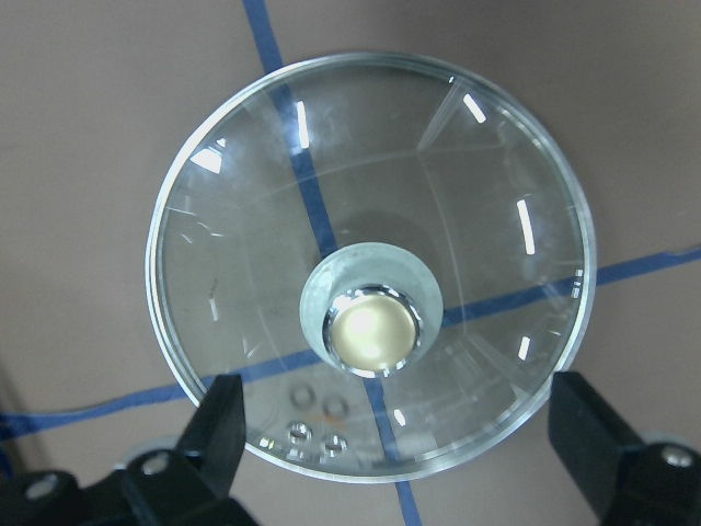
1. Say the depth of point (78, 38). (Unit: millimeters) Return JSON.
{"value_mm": 247}
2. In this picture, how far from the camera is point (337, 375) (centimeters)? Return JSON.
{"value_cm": 29.8}
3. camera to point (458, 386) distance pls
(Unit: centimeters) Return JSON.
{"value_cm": 30.1}
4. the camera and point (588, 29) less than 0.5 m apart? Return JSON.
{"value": true}
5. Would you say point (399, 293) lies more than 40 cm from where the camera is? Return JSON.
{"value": false}
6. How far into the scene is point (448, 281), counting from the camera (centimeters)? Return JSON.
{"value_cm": 28.3}
